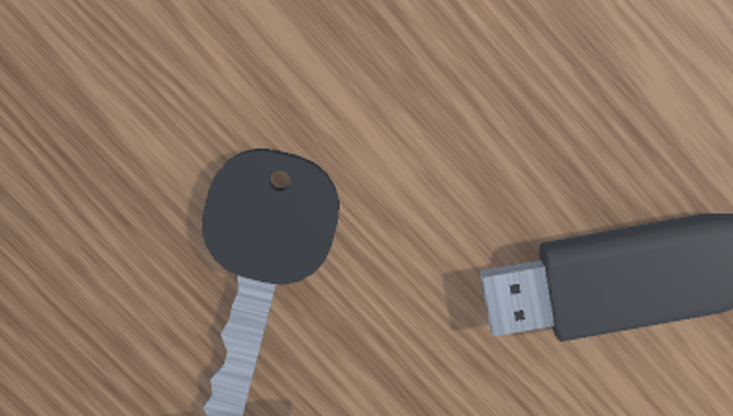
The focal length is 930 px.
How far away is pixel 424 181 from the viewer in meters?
0.179

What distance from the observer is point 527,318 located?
178 mm

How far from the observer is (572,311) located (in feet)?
0.573

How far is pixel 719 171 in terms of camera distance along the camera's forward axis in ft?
0.583

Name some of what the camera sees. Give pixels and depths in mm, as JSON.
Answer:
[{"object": "plug", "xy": [624, 279], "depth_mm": 173}, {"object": "key", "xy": [262, 253], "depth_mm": 179}]

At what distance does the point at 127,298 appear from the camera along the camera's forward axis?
0.185 m

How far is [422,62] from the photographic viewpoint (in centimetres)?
17.4
